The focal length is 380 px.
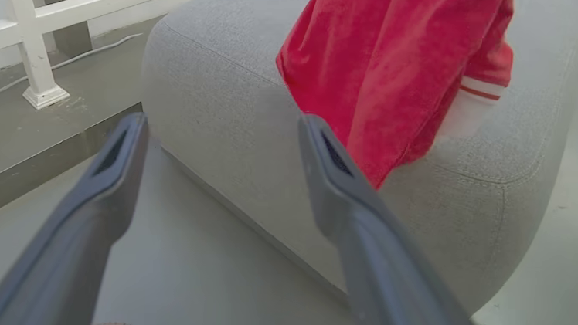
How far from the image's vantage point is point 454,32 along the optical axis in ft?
0.79

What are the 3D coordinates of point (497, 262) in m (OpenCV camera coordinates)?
(0.195, 0.092, 0.416)

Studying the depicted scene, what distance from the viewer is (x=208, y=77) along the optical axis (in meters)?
0.48

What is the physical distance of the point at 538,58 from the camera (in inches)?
20.92

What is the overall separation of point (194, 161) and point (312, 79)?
0.28 metres

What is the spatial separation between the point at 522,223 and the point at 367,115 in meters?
0.22

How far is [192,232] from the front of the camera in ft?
2.12

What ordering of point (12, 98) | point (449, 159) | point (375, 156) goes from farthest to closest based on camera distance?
1. point (12, 98)
2. point (449, 159)
3. point (375, 156)

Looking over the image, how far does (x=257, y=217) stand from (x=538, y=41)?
45.9 centimetres

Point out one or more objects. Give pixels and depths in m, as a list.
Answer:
- seat [241,71]: 0.461 m

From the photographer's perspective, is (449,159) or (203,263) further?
(203,263)

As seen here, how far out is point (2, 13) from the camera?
0.73 m

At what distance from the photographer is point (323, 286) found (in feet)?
2.06

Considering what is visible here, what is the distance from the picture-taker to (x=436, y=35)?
0.24m

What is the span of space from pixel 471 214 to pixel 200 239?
407mm

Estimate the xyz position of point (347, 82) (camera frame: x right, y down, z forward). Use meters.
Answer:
(0.051, -0.071, 0.340)

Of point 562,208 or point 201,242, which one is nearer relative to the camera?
point 201,242

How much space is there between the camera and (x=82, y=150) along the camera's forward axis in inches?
26.86
